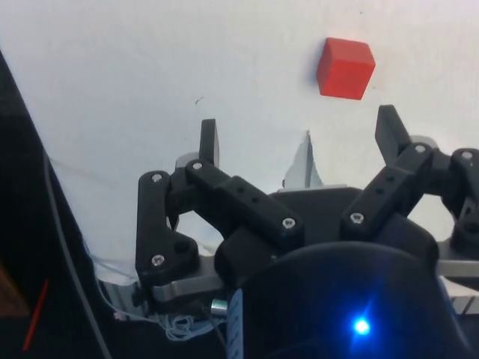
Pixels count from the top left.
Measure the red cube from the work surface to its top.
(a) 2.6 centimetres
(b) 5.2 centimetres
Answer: b
